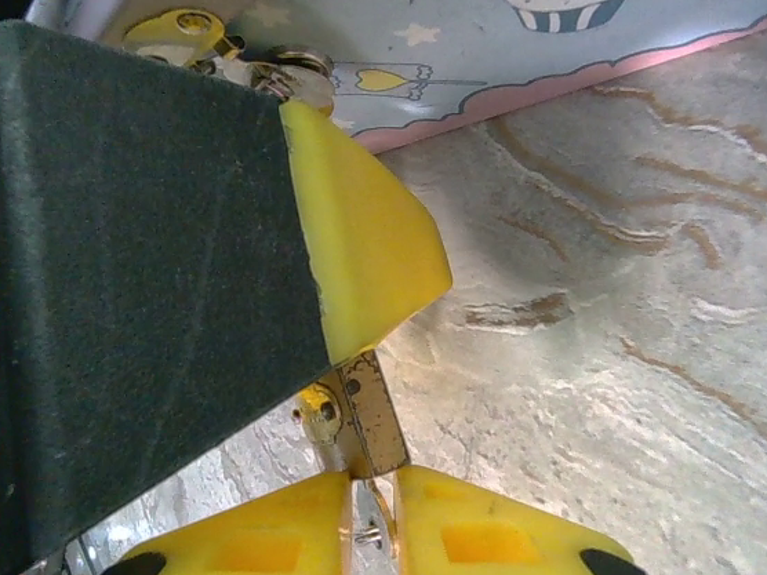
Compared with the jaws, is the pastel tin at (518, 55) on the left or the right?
Right.
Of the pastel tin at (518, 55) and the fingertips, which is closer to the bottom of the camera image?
The fingertips.
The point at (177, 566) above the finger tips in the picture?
No.
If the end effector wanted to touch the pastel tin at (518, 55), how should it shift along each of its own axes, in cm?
Right: 2.5 cm, up: 6.9 cm, forward: 3.2 cm.
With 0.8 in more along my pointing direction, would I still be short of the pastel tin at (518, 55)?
Yes
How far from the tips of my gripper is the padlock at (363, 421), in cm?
Approximately 1.6 cm.
